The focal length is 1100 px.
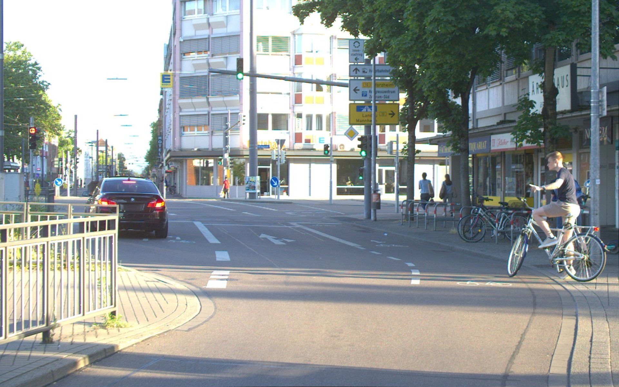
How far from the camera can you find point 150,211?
26.0 m

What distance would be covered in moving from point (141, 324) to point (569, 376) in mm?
4073

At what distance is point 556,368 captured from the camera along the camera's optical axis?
8791mm

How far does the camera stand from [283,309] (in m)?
12.3

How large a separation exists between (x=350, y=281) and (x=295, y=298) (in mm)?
2476

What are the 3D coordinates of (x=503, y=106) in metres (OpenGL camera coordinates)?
(7.49, 3.16, -42.15)

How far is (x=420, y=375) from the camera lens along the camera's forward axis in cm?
833

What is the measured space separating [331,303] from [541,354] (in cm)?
388

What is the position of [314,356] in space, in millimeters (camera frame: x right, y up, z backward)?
(55, -1374, -9154)

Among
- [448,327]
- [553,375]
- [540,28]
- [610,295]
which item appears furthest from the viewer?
[540,28]

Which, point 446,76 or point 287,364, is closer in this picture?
point 287,364

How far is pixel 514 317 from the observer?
467 inches

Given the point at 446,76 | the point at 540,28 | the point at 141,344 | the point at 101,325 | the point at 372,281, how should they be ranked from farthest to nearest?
the point at 446,76
the point at 540,28
the point at 372,281
the point at 101,325
the point at 141,344

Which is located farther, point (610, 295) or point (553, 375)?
point (610, 295)

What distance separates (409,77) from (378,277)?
72.2ft

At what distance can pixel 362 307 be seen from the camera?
12579 mm

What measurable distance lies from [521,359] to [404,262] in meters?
11.2

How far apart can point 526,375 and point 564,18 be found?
15556 millimetres

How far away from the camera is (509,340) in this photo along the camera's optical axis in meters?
10.3

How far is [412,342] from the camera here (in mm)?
9939

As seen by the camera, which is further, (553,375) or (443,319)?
(443,319)

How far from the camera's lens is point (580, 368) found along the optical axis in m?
8.82

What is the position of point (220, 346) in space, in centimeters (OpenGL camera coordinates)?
(-74, -133, -944)
